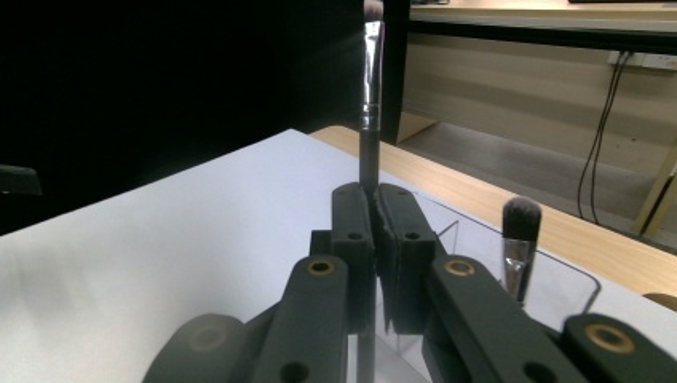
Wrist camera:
As the crow flies, the spot at pixel (658,117) to the slim makeup brush near (369,88) is 55.0 inches.
The Euclidean distance from the spot at pixel (23,308) to the spot at pixel (174,219) measures 6.2 inches.
The slim makeup brush near (369,88) is at a depth of 3.3 inches.
The spot at pixel (29,238) lies at a distance from the spot at pixel (530,67) of about 57.1 inches.
The spot at pixel (658,117) is at a depth of 41.7 inches.
